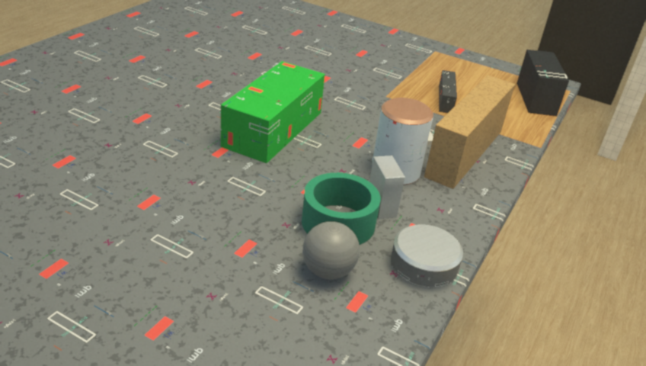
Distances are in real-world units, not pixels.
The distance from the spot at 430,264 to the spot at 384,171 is 15.0 cm.
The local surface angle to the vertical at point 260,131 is 0°.
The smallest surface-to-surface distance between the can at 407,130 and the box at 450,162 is 0.6 cm.
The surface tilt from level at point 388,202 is 90°.
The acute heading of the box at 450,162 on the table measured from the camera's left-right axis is 58°.
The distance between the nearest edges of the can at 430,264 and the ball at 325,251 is 4.7 cm.
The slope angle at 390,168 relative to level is 0°.
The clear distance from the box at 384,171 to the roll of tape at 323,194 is 0.7 cm.
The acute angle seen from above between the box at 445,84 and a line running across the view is 82°.
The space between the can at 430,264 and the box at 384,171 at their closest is 5.4 cm.
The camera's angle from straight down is 55°.
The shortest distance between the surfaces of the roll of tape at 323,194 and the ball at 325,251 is 1.3 cm.
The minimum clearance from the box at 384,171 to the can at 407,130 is 2.8 cm.
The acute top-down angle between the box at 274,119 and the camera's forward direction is 22°.
